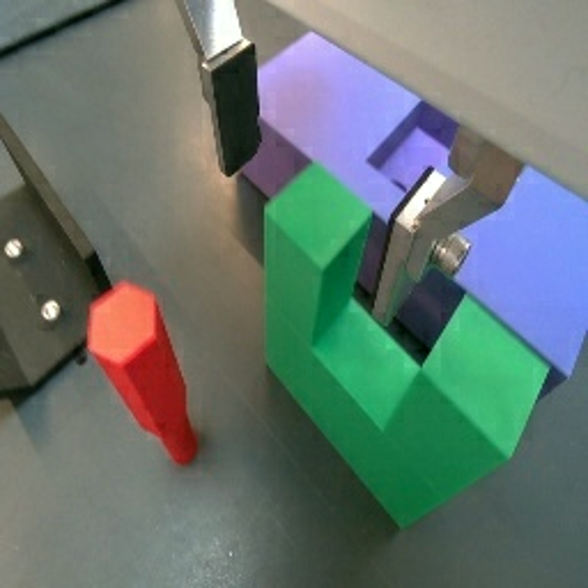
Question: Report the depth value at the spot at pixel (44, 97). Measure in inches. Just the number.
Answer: 12.4

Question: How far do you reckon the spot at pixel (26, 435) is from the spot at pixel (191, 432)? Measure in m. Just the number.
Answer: 0.094

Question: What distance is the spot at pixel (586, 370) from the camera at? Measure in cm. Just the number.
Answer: 22.6

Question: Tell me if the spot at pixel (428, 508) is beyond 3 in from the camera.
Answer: yes

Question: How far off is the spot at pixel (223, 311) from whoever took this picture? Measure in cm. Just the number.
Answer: 23.2

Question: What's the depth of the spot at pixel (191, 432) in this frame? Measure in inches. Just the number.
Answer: 7.2

